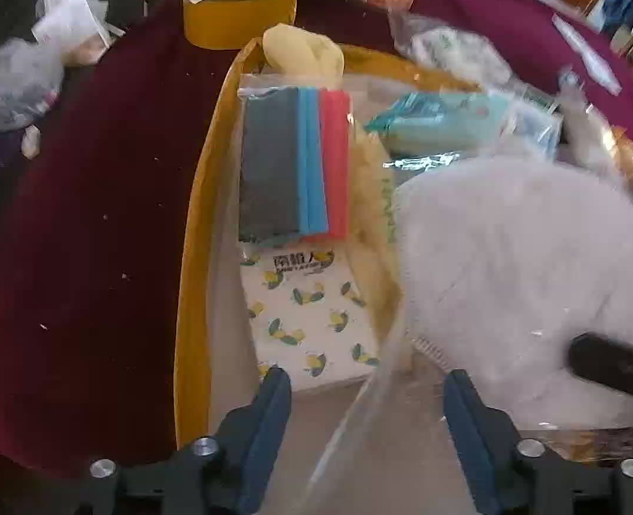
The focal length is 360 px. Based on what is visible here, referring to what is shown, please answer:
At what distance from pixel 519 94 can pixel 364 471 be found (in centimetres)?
36.2

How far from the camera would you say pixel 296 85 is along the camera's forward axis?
0.183 m

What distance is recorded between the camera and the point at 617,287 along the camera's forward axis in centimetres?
10.3

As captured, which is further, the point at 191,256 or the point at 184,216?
the point at 184,216

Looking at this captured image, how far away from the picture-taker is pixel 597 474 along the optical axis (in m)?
0.054

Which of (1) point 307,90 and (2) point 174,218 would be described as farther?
(2) point 174,218

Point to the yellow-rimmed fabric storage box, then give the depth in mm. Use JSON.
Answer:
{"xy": [190, 288], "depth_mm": 129}

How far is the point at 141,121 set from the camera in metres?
0.230

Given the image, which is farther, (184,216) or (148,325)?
(184,216)

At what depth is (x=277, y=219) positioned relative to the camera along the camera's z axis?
150 millimetres

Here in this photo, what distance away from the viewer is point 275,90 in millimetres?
172

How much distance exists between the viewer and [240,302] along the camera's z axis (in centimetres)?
15.6

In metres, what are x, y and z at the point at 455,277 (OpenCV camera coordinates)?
(0.055, 0.008, 0.136)

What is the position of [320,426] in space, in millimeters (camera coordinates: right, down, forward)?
(0, 73, 145)

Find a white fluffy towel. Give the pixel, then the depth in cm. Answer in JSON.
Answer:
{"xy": [526, 253], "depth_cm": 12.2}

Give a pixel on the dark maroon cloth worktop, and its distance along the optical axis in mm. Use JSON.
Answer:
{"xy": [78, 241], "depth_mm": 185}

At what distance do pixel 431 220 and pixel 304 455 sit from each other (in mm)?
114

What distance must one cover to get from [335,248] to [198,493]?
12.4 cm

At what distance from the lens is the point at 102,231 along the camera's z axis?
190 mm

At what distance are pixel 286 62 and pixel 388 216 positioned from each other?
0.384 ft
